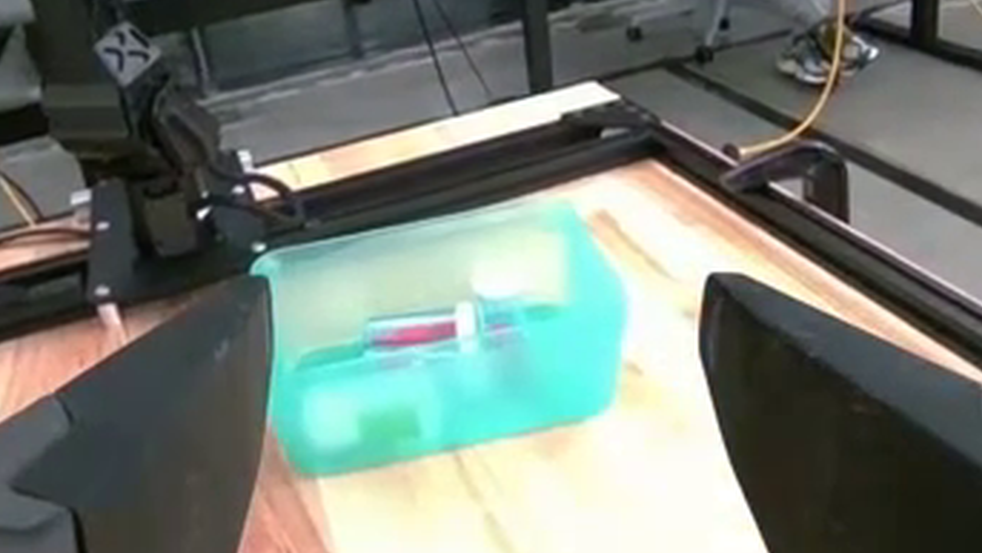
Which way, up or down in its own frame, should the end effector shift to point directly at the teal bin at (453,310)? down
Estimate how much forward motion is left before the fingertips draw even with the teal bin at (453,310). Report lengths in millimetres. 349
